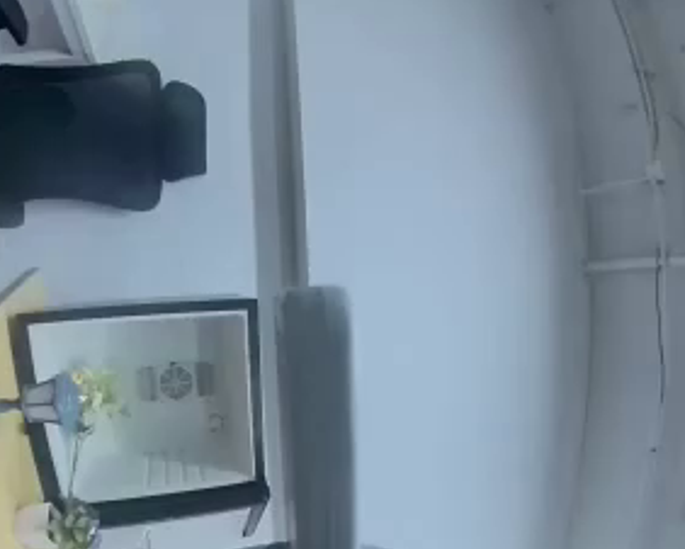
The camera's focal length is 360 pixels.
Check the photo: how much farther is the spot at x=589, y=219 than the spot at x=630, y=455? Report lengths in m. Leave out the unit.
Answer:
0.38
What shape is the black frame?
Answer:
Roughly rectangular
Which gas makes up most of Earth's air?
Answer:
Nitrogen
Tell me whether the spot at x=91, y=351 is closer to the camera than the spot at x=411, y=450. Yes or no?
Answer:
yes
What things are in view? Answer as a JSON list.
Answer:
["office chair", "black-framed panel", "plants", "desk", "wall", "pipes"]
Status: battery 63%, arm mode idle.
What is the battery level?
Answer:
The battery level is 63%.
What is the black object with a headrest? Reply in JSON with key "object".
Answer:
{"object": "office chair"}
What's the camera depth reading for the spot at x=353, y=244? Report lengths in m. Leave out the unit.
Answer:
1.30
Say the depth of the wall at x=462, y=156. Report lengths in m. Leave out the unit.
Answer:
1.53
